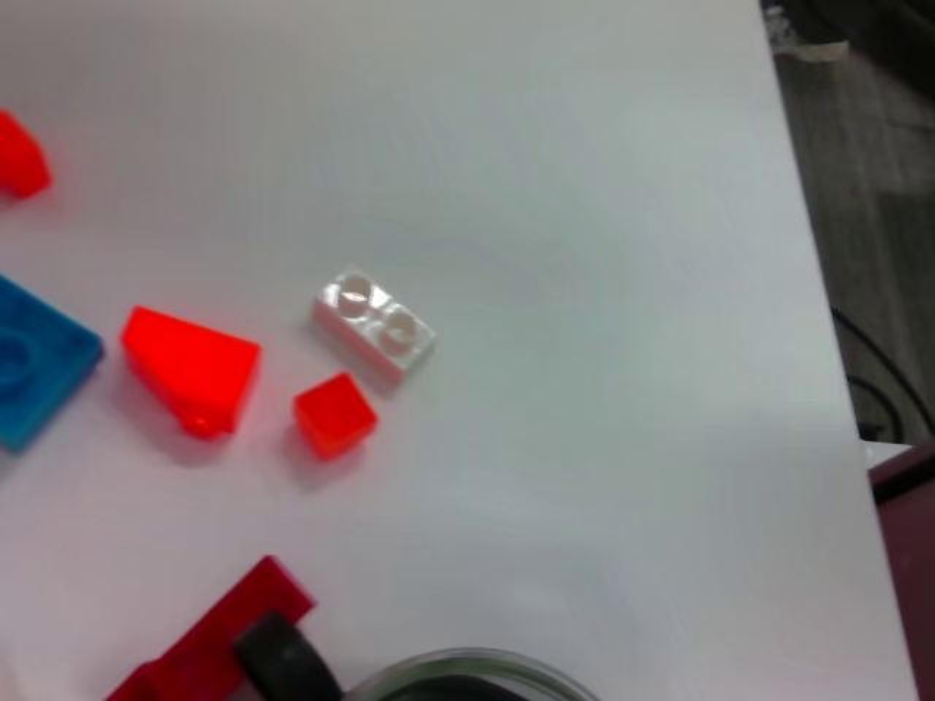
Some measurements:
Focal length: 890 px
Operator: From this photo, how wide is the small red cube? I need it in cm. Answer in JSON.
Robot: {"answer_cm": 1.8}
Operator: width of the white brick? I need it in cm. Answer in JSON.
Robot: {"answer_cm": 1.7}
Operator: What's the end-to-end length of the white brick? I need it in cm. Answer in JSON.
Robot: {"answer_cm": 3.2}
